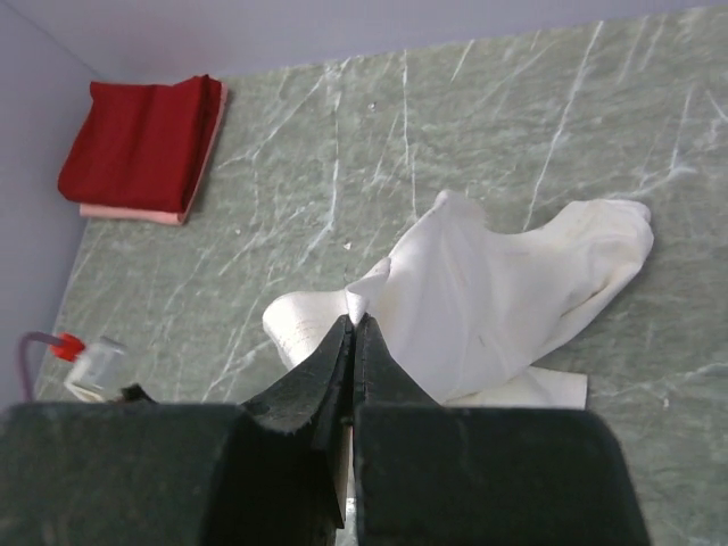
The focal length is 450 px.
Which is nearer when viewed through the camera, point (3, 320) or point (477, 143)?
point (477, 143)

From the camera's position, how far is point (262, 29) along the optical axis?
0.62 metres

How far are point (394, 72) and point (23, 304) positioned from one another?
0.69m

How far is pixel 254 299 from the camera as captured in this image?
58.8 cm

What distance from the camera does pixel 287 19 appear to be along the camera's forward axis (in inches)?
23.70

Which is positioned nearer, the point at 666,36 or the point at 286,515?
the point at 286,515

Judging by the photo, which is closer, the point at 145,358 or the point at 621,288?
the point at 621,288

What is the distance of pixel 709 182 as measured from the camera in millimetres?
429

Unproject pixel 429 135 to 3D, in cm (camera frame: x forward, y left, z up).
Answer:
(55.9, -7.1, 16.9)

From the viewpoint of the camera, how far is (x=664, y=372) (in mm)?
399

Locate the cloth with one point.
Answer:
[501, 286]

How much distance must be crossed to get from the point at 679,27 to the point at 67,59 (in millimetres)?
907

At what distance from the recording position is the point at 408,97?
0.59 m

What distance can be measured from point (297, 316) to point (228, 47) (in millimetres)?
660

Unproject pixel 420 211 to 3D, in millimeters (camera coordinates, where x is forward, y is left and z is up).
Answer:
(534, -56, 71)

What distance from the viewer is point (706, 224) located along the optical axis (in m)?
0.42

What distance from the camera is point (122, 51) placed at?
0.73 m

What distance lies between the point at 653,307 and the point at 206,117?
63.7 centimetres
